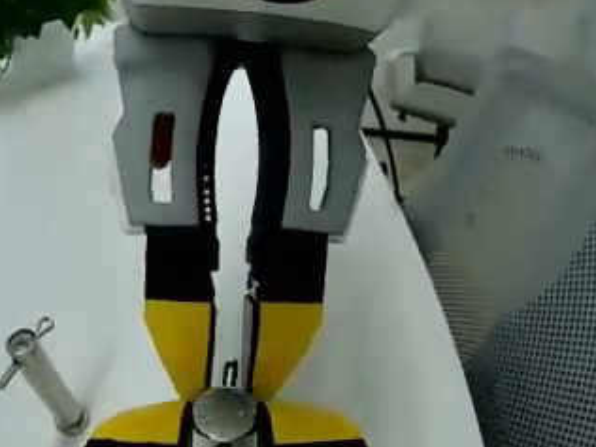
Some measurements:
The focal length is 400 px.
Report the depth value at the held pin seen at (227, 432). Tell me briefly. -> 10.6cm, roughly.
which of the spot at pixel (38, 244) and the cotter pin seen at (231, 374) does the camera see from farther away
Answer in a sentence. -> That's the spot at pixel (38, 244).
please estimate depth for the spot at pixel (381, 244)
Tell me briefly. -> 29.3cm, roughly.
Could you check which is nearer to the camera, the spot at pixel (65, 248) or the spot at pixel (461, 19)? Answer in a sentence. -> That would be the spot at pixel (65, 248).
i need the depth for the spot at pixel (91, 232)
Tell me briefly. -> Roughly 27.3cm.
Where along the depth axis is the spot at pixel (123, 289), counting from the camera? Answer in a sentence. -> The camera is 23.0cm from the spot at pixel (123, 289).
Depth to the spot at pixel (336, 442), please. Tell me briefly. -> Maybe 8.4cm.
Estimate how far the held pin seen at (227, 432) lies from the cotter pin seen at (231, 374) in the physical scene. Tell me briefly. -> Best guess: 2.2cm.
